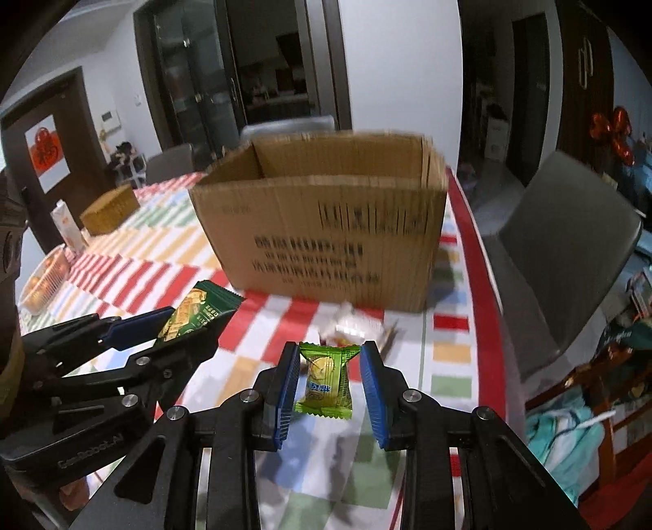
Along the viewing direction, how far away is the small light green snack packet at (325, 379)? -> The small light green snack packet at (325, 379) sits about 4.6 inches away.
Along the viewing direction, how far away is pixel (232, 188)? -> Pixel (232, 188) sits about 7.5 inches away.
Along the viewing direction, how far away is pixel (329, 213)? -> Pixel (329, 213) sits about 7.4 inches away.
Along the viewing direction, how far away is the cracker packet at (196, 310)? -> The cracker packet at (196, 310) sits about 5.4 inches away.
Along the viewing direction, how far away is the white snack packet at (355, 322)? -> The white snack packet at (355, 322) sits about 9.1 inches away.
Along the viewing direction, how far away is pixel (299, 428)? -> Pixel (299, 428) sits about 7.4 inches away.
